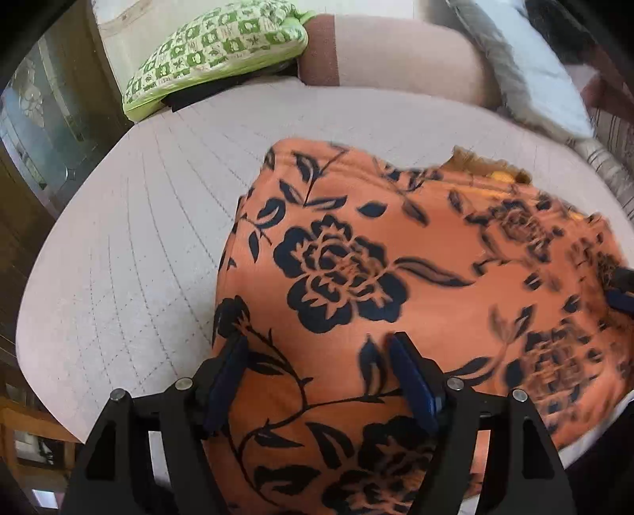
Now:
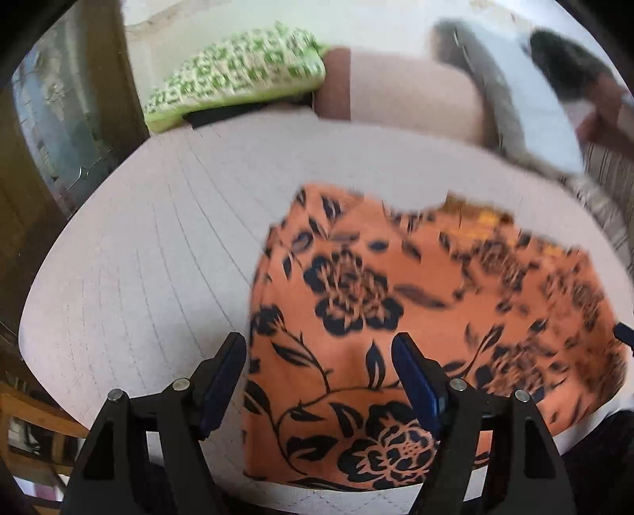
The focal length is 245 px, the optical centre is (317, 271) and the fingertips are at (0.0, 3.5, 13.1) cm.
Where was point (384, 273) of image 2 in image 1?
[382, 245]
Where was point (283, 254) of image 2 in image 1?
[249, 230]
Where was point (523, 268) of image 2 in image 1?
[547, 235]
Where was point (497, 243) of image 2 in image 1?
[516, 203]
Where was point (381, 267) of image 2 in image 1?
[377, 237]
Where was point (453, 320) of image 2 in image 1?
[473, 301]
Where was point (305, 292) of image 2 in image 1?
[275, 276]
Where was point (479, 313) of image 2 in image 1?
[505, 290]
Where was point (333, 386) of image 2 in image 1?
[313, 399]
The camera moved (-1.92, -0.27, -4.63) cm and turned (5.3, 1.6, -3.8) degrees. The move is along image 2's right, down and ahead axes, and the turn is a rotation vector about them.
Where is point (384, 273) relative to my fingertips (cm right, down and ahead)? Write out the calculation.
In image 1: (382, 245)
Lens distortion: small
With the camera's turn undone = (382, 245) rotated by (-5.3, -1.6, 3.8) degrees = (375, 272)
Disparity in x = 375 - 384 = -9 px, too small to triangulate
Depth by eye ≈ 19.8 cm
Right of the camera ≈ 5.6 cm
Down from the camera ≈ 0.2 cm
Offset = (right, down, depth) - fingertips = (5.6, 0.2, 19.8) - (0.0, 3.5, 13.1) = (5.6, -3.3, 6.7) cm
Between the fingers? no
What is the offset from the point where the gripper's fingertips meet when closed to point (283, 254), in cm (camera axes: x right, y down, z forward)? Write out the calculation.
In image 1: (249, 230)
Lens distortion: small
With the camera's turn undone = (249, 230) rotated by (-5.3, -1.6, 3.8) degrees = (245, 248)
Disparity in x = 245 - 283 = -38 px
Pixels from centre = 245 - 317 = -72 px
Depth = (focal length · move right - pixels from centre · move ahead) / disparity = (245 · (-1.92) - (-72) · (-4.63)) / (-38) = (-470.4 - 333.36) / (-38) = -803.76 / (-38) = 21.2 cm
Right of the camera = (x - centre x) · depth / focal length = (283 - 317) · 21.2 / 245 = -2.9 cm
Down from the camera = (y - centre y) · depth / focal length = (254 - 271) · 21.2 / 245 = -1.5 cm
Offset = (right, down, depth) - fingertips = (-2.9, -1.5, 21.2) - (0.0, 3.5, 13.1) = (-2.9, -5.0, 8.1) cm
Between the fingers? no
